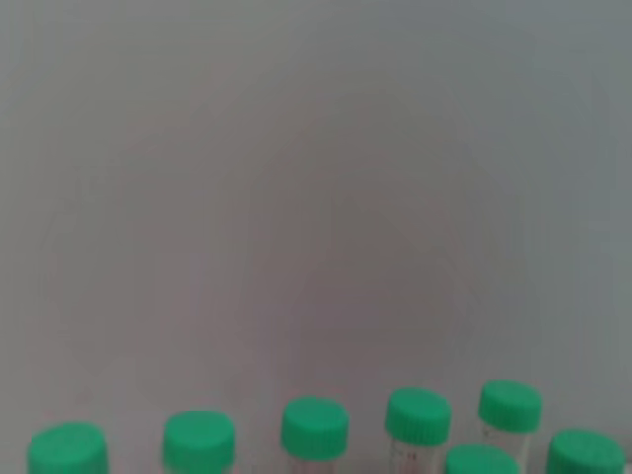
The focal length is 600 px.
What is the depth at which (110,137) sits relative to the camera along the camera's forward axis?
0.179 metres

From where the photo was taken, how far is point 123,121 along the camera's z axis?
0.583ft

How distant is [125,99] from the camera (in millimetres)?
177

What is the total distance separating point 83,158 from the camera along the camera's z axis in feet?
0.593

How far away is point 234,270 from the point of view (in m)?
0.197

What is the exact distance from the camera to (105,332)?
20.0 cm

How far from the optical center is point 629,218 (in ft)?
0.656
